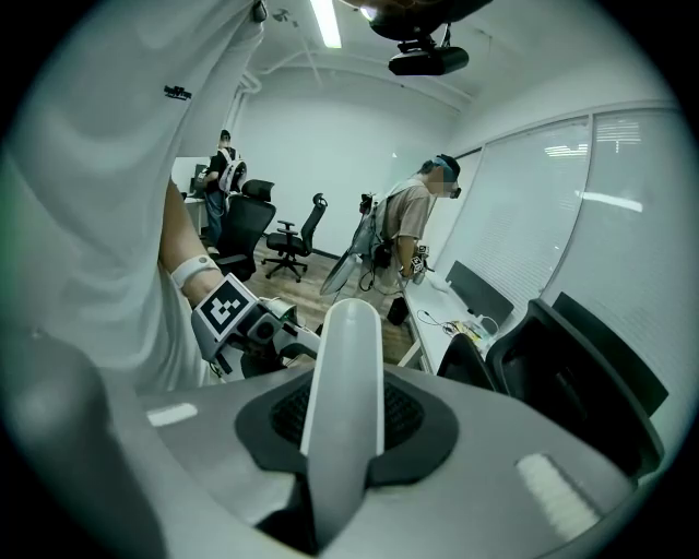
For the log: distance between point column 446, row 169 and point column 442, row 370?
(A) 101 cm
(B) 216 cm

A

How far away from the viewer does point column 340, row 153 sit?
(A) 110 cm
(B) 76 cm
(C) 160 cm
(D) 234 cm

D

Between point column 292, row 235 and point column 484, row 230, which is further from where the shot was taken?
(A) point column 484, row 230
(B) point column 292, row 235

B

